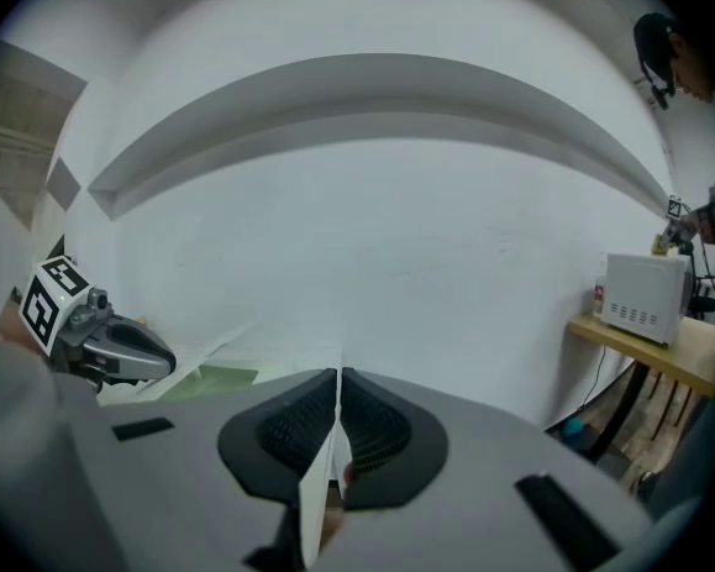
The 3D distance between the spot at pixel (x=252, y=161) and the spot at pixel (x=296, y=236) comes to 11.0in.
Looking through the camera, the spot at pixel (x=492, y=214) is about 18.1in away.
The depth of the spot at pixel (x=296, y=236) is 18.5in.
